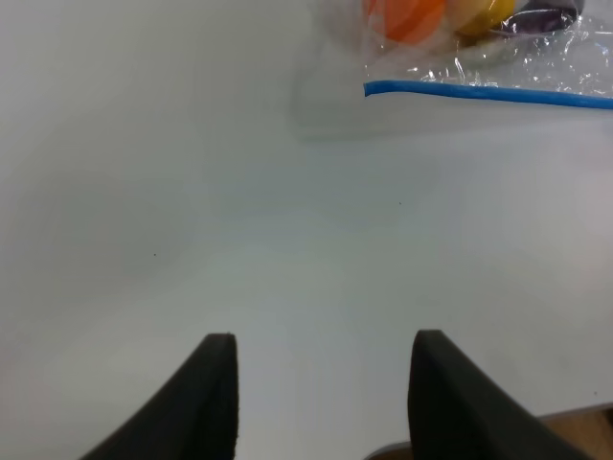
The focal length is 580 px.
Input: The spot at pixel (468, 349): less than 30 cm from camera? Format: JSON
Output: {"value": false}
